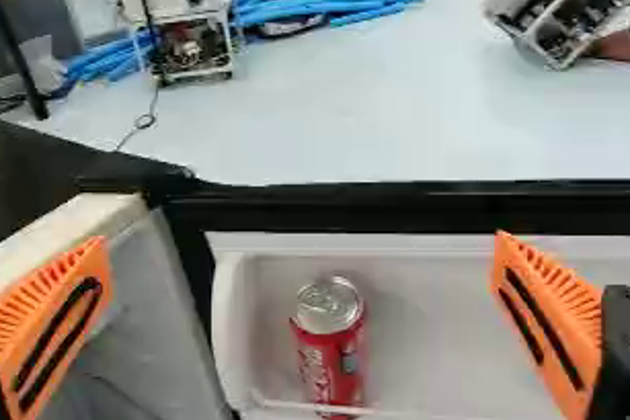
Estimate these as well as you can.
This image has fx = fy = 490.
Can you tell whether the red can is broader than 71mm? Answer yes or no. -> no
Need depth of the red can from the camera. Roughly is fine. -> roughly 345mm
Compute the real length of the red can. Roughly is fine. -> roughly 98mm
